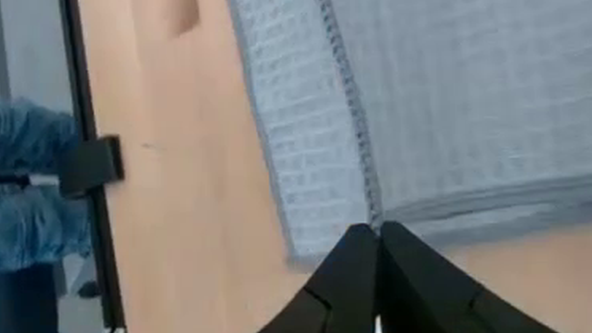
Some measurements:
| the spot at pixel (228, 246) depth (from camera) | 24.3 cm. |
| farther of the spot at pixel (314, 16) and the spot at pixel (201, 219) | The spot at pixel (201, 219). |
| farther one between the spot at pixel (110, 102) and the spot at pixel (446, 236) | The spot at pixel (110, 102). |
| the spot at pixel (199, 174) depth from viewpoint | 25.2 cm. |
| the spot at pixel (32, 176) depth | 84.3 cm. |
